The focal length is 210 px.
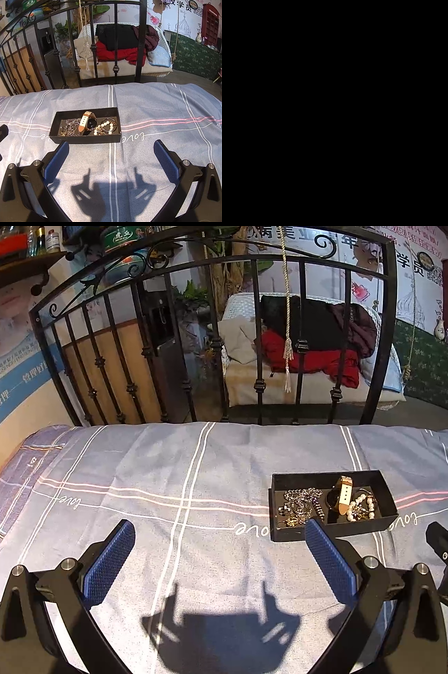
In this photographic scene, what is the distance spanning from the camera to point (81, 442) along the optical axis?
484 millimetres

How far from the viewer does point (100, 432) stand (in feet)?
1.665

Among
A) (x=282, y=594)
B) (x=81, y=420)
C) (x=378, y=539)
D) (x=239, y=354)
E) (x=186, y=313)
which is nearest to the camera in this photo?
(x=282, y=594)

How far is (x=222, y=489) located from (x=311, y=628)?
0.251m

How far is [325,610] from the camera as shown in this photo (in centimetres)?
18.3

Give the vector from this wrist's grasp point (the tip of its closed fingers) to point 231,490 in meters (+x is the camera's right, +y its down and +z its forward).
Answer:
(0.015, 0.025, 0.211)

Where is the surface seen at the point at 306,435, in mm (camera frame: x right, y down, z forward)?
(172, -30, 415)

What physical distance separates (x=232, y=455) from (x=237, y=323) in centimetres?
109.0

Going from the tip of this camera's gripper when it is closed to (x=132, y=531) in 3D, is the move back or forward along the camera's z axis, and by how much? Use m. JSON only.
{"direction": "back", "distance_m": 0.030}

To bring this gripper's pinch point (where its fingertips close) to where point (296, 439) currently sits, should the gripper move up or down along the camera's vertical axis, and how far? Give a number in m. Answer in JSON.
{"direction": "up", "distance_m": 0.064}

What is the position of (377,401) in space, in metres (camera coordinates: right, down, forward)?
(0.448, -0.147, 0.489)

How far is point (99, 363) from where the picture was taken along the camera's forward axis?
625 millimetres

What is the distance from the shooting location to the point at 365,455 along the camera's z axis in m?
0.356

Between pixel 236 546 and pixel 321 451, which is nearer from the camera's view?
pixel 236 546

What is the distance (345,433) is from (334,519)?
0.216m

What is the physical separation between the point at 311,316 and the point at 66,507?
4.524 feet

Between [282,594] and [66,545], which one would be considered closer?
[282,594]

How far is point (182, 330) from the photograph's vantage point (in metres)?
1.671

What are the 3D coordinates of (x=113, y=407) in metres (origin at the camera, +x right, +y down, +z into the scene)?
(-0.458, -0.183, 0.779)

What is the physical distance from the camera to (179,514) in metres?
0.312

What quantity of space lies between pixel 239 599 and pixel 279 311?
1272 millimetres

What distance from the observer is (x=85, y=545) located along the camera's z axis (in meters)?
0.267

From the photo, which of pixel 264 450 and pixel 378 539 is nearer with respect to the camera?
pixel 378 539

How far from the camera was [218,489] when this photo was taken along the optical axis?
13.51 inches

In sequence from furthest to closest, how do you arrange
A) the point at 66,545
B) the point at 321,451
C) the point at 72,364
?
the point at 72,364 > the point at 321,451 > the point at 66,545

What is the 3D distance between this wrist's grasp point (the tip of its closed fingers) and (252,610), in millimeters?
172

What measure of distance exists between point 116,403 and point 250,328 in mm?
906
